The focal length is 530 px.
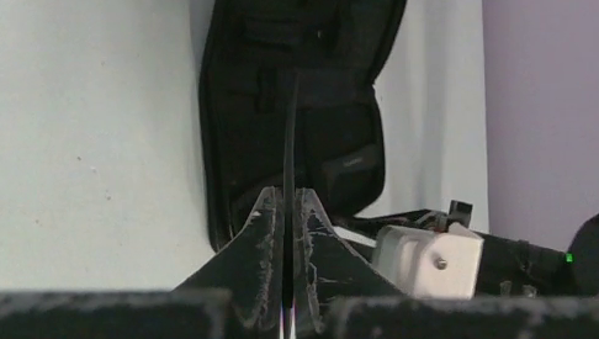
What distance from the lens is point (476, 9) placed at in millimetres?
781

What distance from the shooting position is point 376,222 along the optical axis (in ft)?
1.247

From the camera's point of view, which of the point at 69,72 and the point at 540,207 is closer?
the point at 69,72

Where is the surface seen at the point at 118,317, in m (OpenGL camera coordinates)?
(-0.011, -0.009, -0.034)

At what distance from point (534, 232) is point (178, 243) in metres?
0.672

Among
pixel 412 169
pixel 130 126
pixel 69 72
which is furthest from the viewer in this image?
pixel 412 169

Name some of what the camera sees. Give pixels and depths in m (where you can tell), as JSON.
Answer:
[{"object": "comb", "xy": [289, 132]}, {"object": "pouch", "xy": [301, 20], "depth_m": 0.368}]

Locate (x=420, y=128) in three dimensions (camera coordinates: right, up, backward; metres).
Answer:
(0.140, 0.048, -0.611)

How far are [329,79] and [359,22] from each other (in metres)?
0.052

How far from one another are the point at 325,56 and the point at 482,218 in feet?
1.663

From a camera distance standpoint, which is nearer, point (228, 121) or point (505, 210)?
point (228, 121)

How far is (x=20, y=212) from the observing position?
0.236 meters

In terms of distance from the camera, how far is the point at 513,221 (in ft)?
2.760

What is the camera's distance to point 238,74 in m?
0.339

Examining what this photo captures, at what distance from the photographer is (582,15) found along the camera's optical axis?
2.513ft

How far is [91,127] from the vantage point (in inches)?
10.39

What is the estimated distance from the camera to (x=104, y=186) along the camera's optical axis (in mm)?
270
